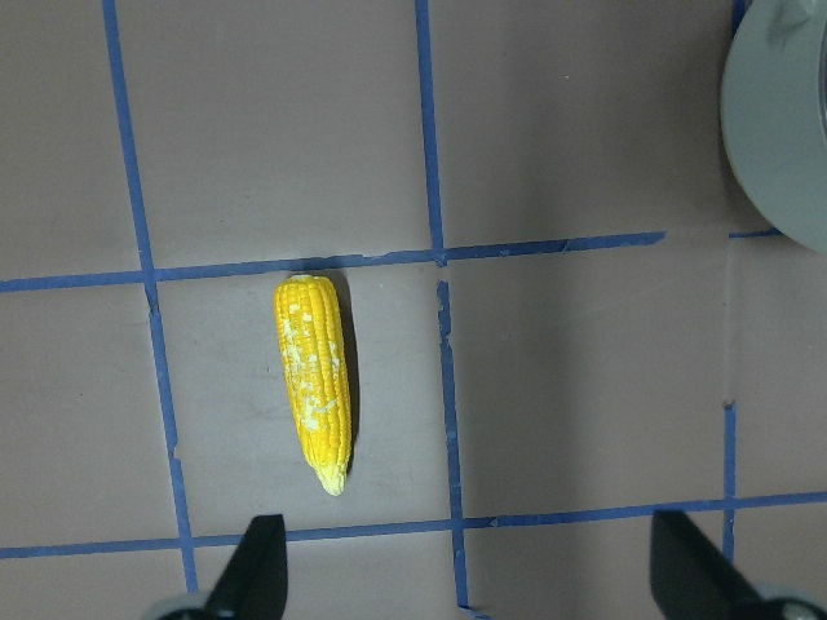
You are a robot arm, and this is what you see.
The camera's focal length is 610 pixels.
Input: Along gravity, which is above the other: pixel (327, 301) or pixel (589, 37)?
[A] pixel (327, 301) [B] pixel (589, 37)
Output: A
